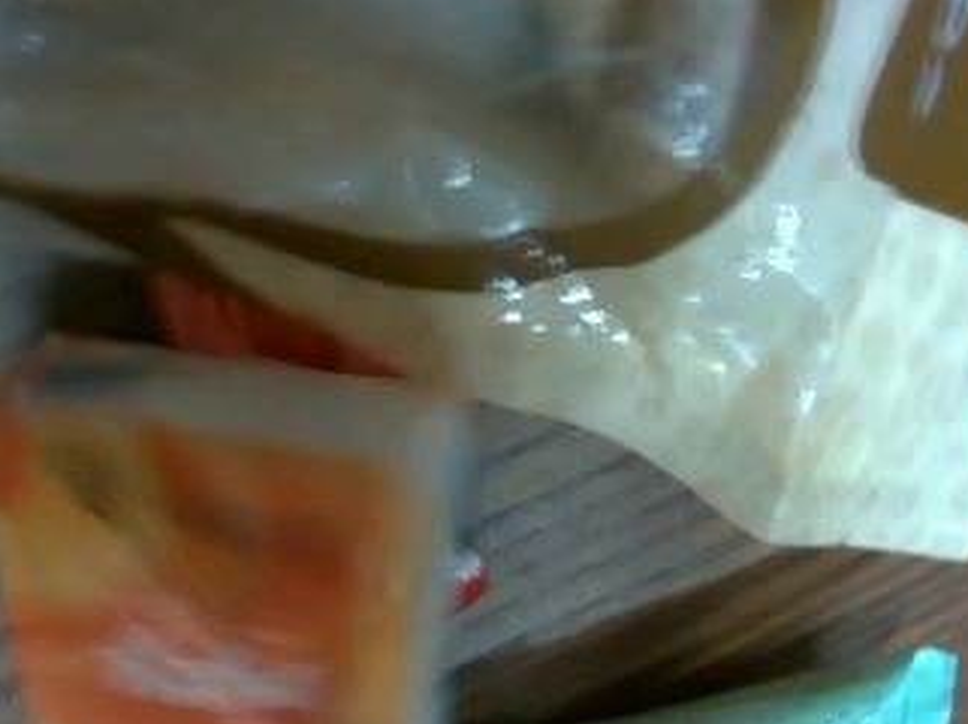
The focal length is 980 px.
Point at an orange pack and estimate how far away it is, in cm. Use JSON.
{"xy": [215, 502], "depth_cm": 10.0}
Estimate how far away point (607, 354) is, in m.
0.115
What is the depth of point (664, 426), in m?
0.122
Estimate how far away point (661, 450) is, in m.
0.125
